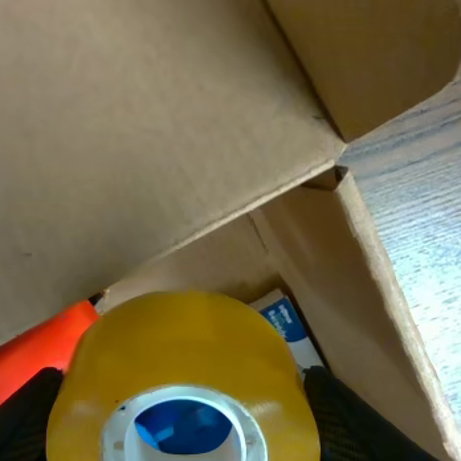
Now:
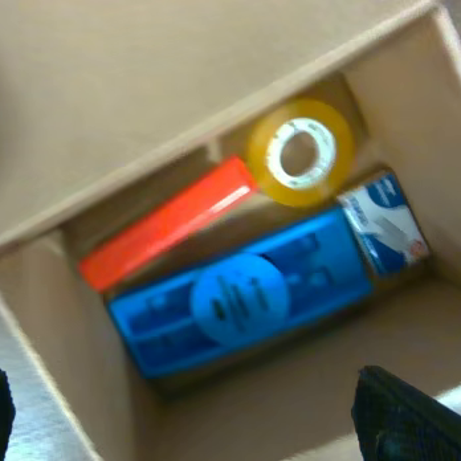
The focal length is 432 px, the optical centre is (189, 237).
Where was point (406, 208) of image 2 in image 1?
[308, 340]
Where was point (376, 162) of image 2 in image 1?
[274, 273]
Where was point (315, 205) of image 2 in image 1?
hidden
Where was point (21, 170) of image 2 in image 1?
out of view
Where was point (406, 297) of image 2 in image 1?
hidden
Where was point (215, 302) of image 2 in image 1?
out of view
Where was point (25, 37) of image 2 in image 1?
out of view
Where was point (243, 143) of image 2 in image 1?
hidden
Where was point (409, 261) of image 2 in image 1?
hidden
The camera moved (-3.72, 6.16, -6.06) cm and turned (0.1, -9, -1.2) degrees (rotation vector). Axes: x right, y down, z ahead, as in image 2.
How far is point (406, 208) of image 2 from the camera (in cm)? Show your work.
Match in image 1: (308, 340)
Lens distortion: small
Without the rotation = (308, 340) rotated by (-0.1, 9, 1.2) degrees = (383, 350)
Shift in y = 350 - 208 = 142 px
Pixels from centre = 350 - 237 = 113 px
Depth = (focal length * move down - pixels from centre * move ahead) / shift = (432 * 6.16 - 113 * (-6.06)) / 142 = (2661.12 - (-684.78)) / 142 = 3345.9 / 142 = 23.6 cm
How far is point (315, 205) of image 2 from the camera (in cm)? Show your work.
Match in image 1: hidden, so can't triangulate
Depth ≈ 24.7 cm
